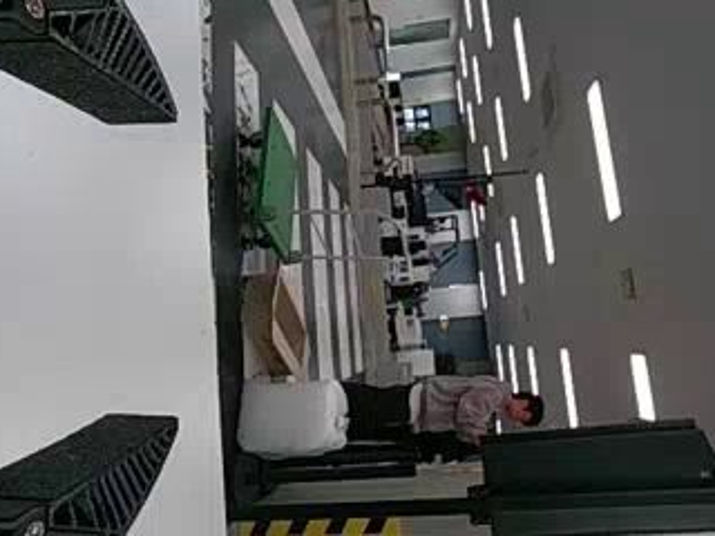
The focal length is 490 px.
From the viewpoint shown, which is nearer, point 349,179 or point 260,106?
point 260,106

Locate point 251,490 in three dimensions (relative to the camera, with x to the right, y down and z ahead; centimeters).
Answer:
(-53.7, 112.5, 244.9)

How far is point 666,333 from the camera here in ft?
11.501

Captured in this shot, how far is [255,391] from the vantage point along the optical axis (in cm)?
251.4

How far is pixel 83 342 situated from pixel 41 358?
0.048 m

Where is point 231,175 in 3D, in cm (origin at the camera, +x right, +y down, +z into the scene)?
(-71.3, -52.4, 273.7)

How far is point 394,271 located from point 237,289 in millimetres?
6968

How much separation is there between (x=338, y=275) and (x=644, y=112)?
11.150ft

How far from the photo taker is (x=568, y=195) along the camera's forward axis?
221.87 inches

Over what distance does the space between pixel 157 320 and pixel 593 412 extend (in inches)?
231.26

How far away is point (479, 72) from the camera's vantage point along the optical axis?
9.226 m

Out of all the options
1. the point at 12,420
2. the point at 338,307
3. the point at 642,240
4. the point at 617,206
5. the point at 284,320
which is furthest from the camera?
the point at 338,307

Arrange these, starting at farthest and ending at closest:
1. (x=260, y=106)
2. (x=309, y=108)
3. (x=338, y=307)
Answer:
(x=338, y=307) > (x=309, y=108) > (x=260, y=106)

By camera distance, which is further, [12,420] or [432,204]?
[432,204]

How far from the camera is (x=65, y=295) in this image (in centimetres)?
41.3

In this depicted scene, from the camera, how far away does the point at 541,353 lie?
25.578 ft

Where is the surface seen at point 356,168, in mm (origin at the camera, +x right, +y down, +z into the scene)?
(-18, -1439, 7015)

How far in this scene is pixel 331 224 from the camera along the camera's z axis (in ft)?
17.980

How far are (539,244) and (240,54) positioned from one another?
5.606 meters

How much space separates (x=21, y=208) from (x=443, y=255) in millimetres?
9768

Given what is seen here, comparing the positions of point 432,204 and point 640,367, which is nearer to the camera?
point 640,367

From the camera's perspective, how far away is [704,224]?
9.562 feet

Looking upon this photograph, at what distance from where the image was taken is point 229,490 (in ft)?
7.513
